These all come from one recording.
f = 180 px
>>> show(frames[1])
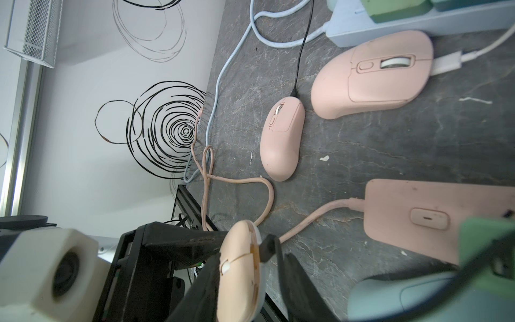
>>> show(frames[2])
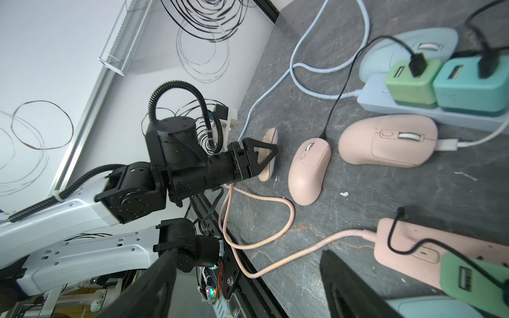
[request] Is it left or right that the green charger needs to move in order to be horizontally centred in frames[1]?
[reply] left
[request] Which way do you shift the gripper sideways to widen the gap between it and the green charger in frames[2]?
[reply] left
